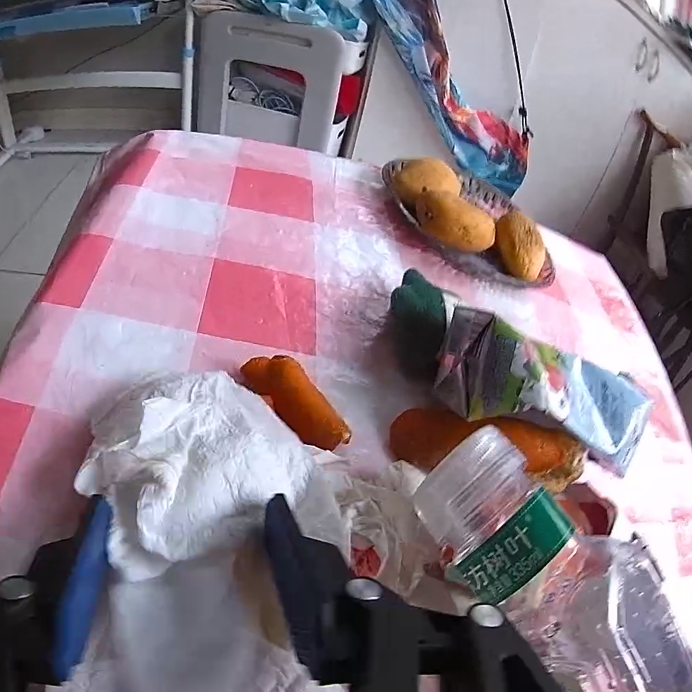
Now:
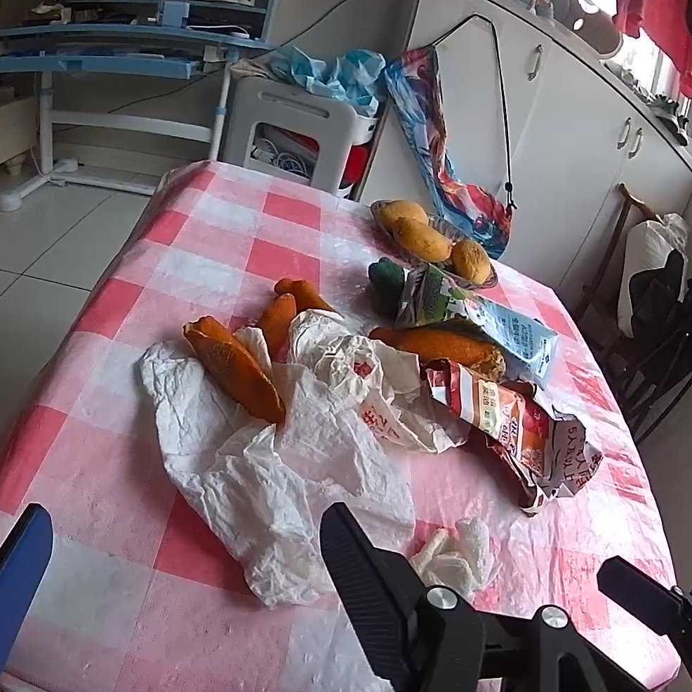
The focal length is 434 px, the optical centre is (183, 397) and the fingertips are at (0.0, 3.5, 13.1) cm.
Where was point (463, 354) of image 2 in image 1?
[532, 457]
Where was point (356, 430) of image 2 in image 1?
out of view
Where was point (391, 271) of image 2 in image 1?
[425, 301]
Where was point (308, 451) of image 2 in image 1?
out of view
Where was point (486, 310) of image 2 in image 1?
[570, 384]
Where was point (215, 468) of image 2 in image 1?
out of view
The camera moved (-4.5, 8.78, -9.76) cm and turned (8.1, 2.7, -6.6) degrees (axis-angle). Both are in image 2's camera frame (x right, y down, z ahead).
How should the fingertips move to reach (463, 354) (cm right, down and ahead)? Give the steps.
In image 1: (532, 457)
Lens distortion: too large to triangulate
Depth by eye: about 22.8 cm
Right of the camera: about 17.4 cm
Down from the camera: about -2.7 cm
Offset = (right, down, depth) - fingertips = (17.4, -2.7, 22.8) - (0.0, 3.5, 13.1) = (17.4, -6.2, 9.7) cm
Between the fingers? no
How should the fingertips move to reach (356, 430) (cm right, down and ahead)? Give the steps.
In image 1: out of view, so can't triangulate
Depth by eye: about 16.8 cm
Right of the camera: about 7.1 cm
Down from the camera: about 1.4 cm
Offset = (right, down, depth) - fingertips = (7.1, 1.4, 16.8) - (0.0, 3.5, 13.1) = (7.1, -2.1, 3.7) cm
Between the fingers? no
